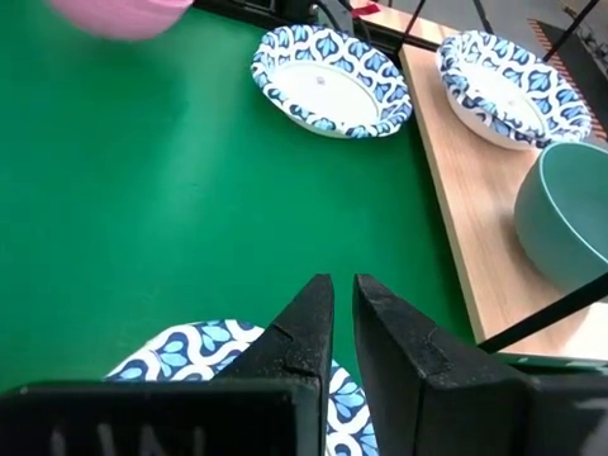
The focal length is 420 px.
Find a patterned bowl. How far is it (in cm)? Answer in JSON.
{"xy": [323, 76], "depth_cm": 50.4}
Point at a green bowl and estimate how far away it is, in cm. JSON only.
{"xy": [597, 214], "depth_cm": 38.6}
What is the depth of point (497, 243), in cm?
36.6
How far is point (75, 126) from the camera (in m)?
0.365
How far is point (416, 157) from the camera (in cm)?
48.2
